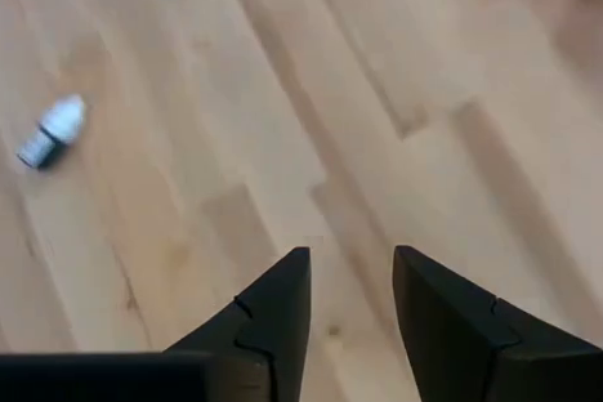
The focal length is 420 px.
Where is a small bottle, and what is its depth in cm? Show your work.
Position in the image: (61, 121)
Endpoints: (26, 164), (82, 100)
Size in pixels = √((82 − 26)² + (164 − 100)²) = 85 px
Actual size ≈ 5.0 cm
Distance = focal length × actual size ÷ size in pixels = 420 × 5.0 ÷ 85 = 24.7 cm
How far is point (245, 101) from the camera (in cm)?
24.3
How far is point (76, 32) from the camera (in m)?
0.27
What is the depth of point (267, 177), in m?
0.24
